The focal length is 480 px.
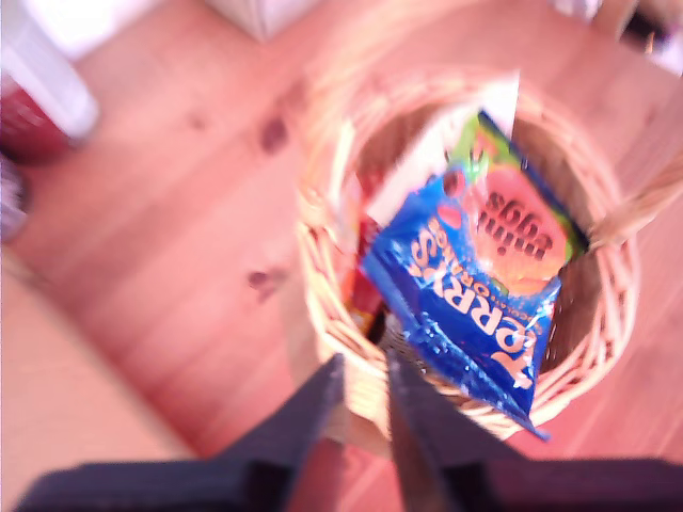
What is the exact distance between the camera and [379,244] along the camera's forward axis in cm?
20.5

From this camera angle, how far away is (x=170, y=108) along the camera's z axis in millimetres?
459

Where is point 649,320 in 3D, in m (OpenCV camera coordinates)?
(0.227, 0.044, 0.366)

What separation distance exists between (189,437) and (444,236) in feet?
0.79

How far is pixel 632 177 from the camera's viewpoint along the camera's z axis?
1.360 ft

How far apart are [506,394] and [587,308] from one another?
0.276 feet

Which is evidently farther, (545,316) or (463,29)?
(463,29)

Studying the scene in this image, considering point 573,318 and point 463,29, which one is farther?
point 463,29

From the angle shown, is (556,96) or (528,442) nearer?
(528,442)

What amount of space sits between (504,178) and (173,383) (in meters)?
0.27

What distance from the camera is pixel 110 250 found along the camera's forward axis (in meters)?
0.40

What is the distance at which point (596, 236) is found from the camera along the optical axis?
25.5cm

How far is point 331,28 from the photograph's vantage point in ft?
1.62

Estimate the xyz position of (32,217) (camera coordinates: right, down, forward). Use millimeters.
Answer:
(-272, -39, 417)

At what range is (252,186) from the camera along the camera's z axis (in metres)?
0.42

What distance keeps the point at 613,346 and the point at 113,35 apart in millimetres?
529

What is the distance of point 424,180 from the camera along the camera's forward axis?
251mm

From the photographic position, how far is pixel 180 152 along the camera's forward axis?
0.44 metres

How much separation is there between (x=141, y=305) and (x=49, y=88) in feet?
0.64

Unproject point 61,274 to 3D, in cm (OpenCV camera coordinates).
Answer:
(-23.3, 1.0, 39.3)

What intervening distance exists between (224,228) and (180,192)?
55mm

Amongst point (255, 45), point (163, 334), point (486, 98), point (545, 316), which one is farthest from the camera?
point (255, 45)

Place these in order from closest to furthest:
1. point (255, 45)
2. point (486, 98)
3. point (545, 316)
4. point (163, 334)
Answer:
point (545, 316) < point (486, 98) < point (163, 334) < point (255, 45)
